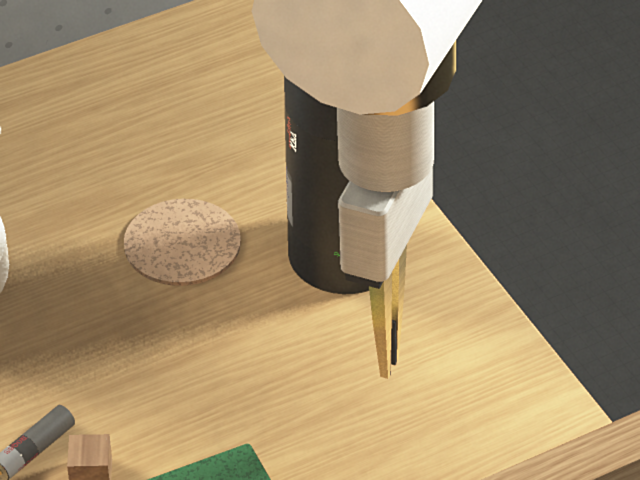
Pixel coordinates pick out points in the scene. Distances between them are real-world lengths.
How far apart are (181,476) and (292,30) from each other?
0.383 meters

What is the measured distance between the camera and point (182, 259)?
179.5 cm

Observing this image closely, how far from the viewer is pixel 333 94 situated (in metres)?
1.376

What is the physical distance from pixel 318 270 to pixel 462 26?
0.422 meters

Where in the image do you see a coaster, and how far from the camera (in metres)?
(182, 242), 1.808 metres

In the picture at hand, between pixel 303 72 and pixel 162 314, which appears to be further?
pixel 162 314

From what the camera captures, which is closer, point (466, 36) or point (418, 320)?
point (418, 320)

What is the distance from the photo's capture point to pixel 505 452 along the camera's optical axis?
1.669 meters

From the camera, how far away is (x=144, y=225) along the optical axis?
1.821 m

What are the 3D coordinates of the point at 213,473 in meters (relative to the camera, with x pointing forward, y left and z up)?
(1.611, 0.071, -0.157)

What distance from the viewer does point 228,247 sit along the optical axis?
180.4 cm

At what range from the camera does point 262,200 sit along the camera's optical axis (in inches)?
72.61

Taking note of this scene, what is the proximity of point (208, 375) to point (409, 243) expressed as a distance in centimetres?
19.7

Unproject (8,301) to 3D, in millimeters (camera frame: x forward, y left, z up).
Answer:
(1772, 230, -45)

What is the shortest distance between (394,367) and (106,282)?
22.9 centimetres

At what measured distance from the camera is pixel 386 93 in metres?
1.356

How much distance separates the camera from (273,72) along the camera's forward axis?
1.947m

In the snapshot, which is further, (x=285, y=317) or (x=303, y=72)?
(x=285, y=317)
